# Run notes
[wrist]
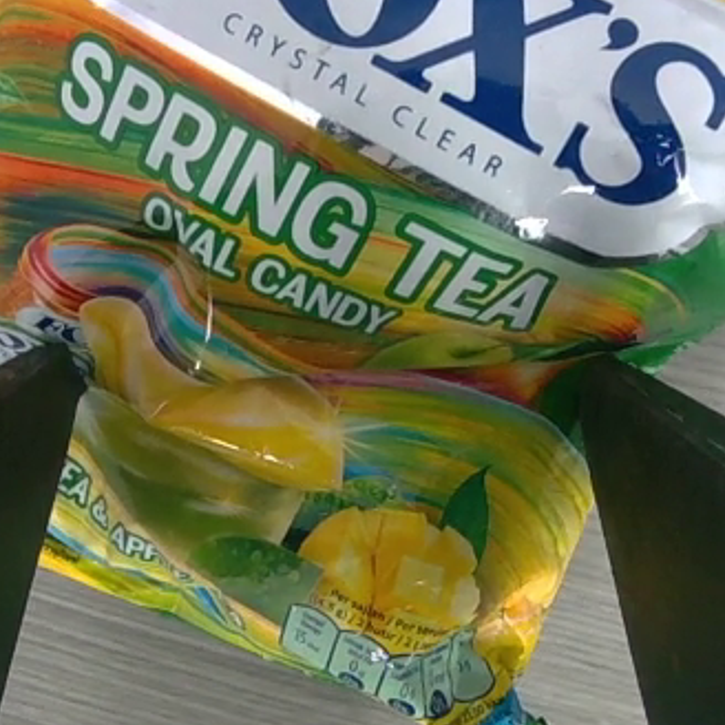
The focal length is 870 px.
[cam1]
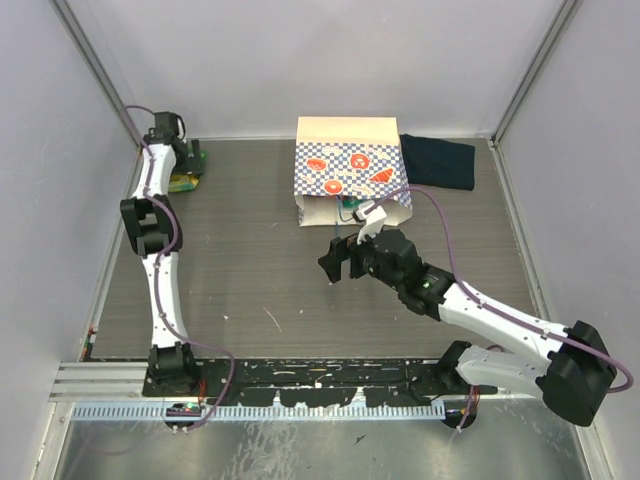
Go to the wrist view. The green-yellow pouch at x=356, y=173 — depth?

Approximately 10.5 cm.

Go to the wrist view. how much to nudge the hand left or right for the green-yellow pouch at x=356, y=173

Something like 0.5 cm right.

